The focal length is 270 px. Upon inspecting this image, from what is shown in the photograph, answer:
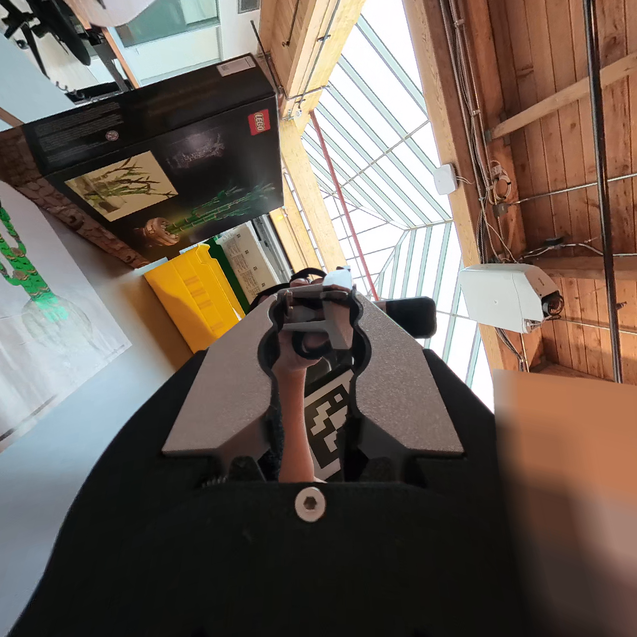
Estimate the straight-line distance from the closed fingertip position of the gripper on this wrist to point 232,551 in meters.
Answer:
0.121

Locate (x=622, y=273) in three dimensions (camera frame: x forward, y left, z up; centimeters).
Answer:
(186.7, -212.4, 31.6)

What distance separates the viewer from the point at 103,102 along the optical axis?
10.30 inches

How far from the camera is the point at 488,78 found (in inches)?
87.37

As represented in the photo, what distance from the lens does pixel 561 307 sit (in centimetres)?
187.0

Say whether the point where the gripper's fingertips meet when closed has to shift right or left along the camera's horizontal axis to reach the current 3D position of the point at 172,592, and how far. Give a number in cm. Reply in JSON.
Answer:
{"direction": "left", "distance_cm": 2.2}

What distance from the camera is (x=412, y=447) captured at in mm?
63

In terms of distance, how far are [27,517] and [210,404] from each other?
6.00 inches

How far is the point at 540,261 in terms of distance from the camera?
2.513m

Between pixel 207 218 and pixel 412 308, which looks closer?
pixel 412 308

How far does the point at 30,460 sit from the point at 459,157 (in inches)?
116.11

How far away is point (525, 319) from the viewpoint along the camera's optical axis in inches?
81.21

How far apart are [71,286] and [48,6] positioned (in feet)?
10.134

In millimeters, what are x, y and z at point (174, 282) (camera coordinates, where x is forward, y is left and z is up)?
(452, 244, 60)

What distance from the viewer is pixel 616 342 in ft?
6.307

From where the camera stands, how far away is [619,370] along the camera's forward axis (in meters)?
1.982

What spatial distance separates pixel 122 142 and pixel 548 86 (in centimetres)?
301.8

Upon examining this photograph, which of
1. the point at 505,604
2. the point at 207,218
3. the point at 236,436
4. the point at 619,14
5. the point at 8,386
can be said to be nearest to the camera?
the point at 505,604

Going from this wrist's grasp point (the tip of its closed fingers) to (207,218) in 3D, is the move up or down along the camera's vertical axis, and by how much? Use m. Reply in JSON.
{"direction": "up", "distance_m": 0.134}

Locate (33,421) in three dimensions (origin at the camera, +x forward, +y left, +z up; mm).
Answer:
(158, 169, -61)

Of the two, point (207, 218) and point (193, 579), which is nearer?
point (193, 579)

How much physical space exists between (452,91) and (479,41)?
427 mm

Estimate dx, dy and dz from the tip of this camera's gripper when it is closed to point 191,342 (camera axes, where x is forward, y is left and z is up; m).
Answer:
(0.334, 0.230, -0.059)

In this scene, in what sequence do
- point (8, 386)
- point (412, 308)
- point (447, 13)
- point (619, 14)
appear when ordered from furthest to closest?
point (447, 13), point (619, 14), point (412, 308), point (8, 386)

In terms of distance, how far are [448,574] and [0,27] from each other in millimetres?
3795

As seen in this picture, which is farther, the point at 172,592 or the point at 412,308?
the point at 412,308

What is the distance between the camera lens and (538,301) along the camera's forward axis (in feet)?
6.147
